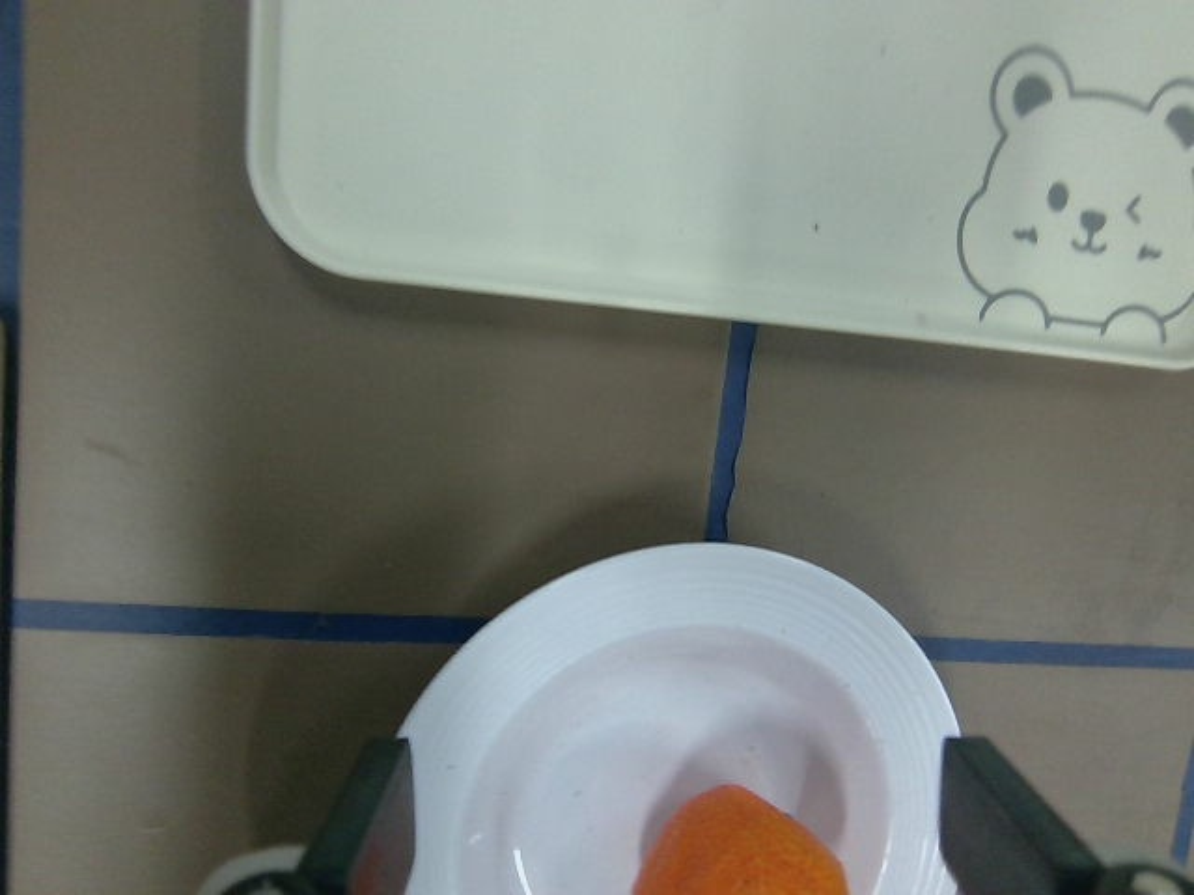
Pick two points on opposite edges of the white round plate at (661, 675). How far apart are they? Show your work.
Physical span ≈ 21.3 cm
Edges: (405, 719), (954, 719)
Span in the image = 954 - 405 = 549 px
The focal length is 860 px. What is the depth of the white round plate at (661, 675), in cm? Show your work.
Depth = focal length × physical span / span in the image = 860 × 21.3 / 549 = 33.4 cm
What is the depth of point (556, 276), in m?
0.317
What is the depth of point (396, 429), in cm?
31.1
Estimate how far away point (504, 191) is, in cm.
30.9
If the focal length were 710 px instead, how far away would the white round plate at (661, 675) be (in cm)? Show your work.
Depth = focal length × physical span / span in the image = 710 × 21.3 / 549 = 27.5 cm
